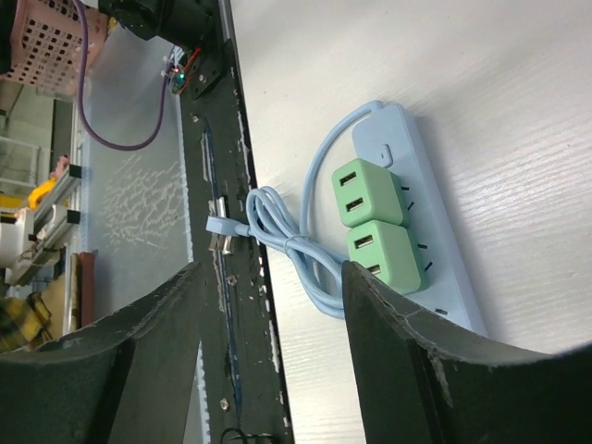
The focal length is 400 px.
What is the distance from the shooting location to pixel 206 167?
0.492 meters

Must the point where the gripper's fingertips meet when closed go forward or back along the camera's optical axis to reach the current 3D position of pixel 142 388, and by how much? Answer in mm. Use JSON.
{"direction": "back", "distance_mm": 71}

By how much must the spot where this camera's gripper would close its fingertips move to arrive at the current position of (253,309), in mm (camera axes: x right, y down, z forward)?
(-33, 70, 248)

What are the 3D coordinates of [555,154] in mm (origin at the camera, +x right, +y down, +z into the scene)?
(153, -40, 242)

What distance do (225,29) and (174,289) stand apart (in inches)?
19.51

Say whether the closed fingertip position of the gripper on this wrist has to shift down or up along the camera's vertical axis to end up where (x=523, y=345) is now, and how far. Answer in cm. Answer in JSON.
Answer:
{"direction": "down", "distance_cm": 5.4}

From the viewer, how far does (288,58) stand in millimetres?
425

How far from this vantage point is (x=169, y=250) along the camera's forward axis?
52.5 centimetres

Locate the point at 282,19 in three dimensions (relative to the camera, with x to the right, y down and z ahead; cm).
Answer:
(-1.6, -22.4, 44.3)

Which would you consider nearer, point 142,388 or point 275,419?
point 142,388

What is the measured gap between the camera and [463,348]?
0.072 metres

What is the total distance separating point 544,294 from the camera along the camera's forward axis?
0.769ft

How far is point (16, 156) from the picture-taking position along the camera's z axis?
4.475 m

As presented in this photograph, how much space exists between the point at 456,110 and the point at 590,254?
12.6 cm

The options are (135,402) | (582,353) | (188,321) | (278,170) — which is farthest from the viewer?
(278,170)

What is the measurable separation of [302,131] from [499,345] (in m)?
0.336

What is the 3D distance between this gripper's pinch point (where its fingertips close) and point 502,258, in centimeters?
17.1

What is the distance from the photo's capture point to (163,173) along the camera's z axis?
57.0 centimetres

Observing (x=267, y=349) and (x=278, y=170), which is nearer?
(x=267, y=349)

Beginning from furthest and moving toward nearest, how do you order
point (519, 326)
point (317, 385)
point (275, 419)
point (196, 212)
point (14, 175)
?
point (14, 175) → point (196, 212) → point (275, 419) → point (317, 385) → point (519, 326)

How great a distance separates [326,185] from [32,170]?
5.194 m

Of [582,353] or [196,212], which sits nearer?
[582,353]

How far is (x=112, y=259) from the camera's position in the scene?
650mm

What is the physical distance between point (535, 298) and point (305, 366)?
7.32 inches

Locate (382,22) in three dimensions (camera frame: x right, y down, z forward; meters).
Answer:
(0.074, -0.171, 0.346)

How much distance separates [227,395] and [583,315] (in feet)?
1.019

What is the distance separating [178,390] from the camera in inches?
4.17
